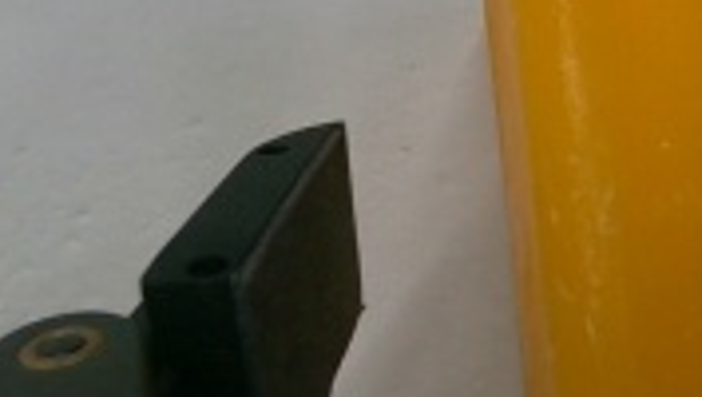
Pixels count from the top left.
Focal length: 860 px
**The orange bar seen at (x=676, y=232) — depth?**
approximately 7.6 centimeters

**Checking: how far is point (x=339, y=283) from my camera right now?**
approximately 10.4 centimeters

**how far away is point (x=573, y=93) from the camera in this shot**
approximately 8.0 centimeters

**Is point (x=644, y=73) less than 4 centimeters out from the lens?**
nope

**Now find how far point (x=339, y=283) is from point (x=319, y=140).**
approximately 1.7 centimeters

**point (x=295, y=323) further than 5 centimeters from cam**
yep

